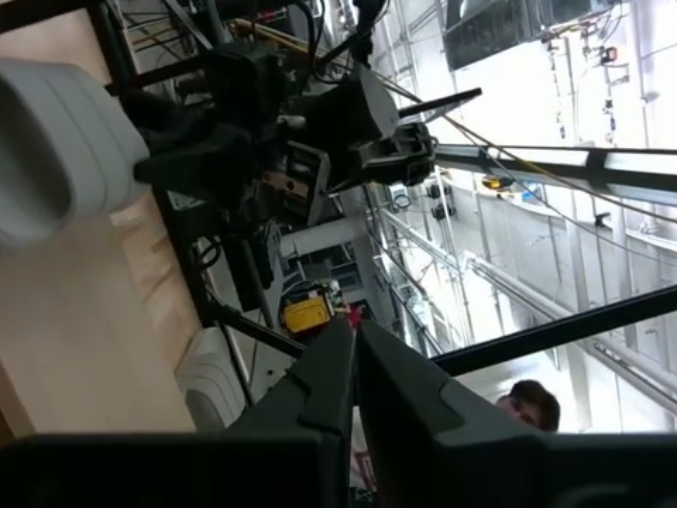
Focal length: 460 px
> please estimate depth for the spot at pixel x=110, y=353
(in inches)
13.5 in
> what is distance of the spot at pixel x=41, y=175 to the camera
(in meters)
0.236 m
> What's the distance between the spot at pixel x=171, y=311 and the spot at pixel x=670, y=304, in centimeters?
68.8 cm
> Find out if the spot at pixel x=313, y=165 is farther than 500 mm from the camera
no
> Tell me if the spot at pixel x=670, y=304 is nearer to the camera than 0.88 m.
yes
